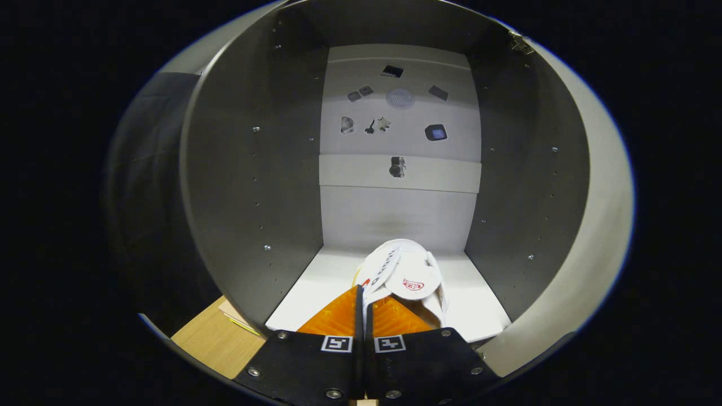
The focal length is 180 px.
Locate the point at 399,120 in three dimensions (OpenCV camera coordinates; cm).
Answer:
(6.8, -21.0, 33.3)

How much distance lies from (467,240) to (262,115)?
0.461 m

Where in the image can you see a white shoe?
(407, 279)

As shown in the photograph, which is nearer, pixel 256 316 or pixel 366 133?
pixel 256 316

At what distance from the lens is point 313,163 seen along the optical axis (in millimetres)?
340

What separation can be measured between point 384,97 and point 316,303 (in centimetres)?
45.1

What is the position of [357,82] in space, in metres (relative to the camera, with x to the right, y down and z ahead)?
(-0.019, -0.325, 0.315)

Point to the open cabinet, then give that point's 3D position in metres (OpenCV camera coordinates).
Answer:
(254, 169), at (-0.125, -0.053, 0.176)

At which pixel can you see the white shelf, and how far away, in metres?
[480, 304], 0.204 metres

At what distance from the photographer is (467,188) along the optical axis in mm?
345

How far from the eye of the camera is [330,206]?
39.6 centimetres

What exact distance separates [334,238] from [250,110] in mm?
344

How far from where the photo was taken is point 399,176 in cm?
35.9

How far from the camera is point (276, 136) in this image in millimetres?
206

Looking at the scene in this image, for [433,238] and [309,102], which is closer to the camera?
[309,102]

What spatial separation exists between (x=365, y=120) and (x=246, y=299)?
1.315ft

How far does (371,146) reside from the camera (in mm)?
353

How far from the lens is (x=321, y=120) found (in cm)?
34.4

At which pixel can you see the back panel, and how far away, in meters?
(395, 214), 0.384 meters

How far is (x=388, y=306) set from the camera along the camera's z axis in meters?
0.107
